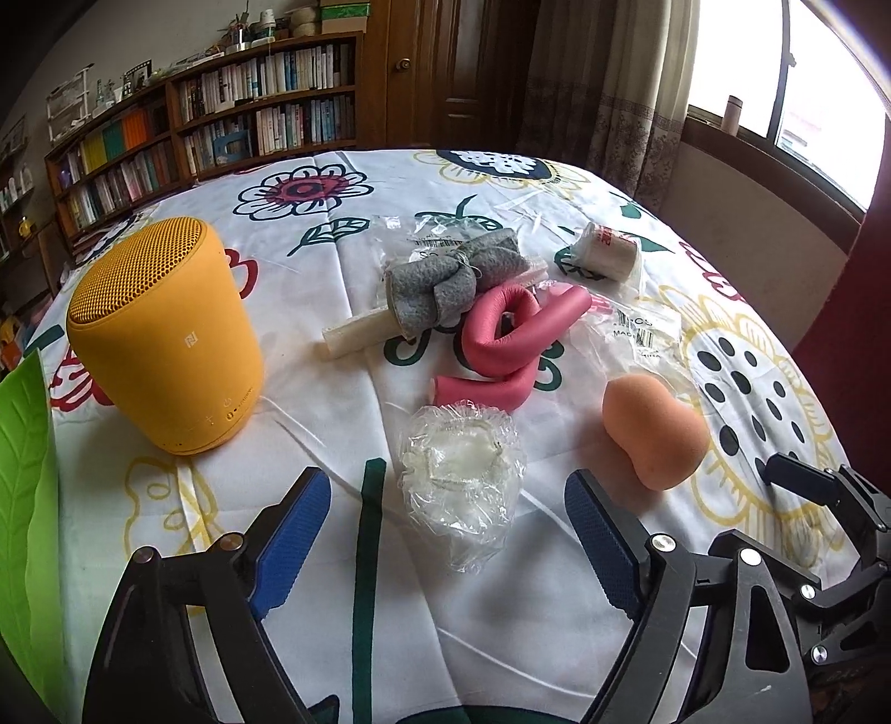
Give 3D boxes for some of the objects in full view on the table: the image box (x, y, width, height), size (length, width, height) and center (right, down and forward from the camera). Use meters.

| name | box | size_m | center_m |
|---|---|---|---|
| clear plastic wrapped object | [399, 402, 127, 170] | [0.051, 0.039, 0.032] | [0.005, 0.042, 0.108] |
| orange makeup sponge | [602, 374, 108, 117] | [0.052, 0.029, 0.033] | [0.085, 0.030, 0.127] |

